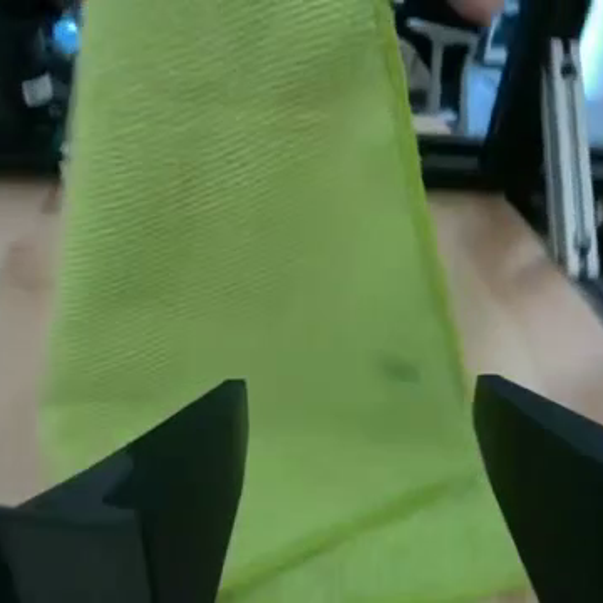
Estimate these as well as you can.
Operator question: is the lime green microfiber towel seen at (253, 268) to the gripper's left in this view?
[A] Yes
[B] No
[A]

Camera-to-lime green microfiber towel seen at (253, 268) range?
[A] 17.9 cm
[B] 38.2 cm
[A]

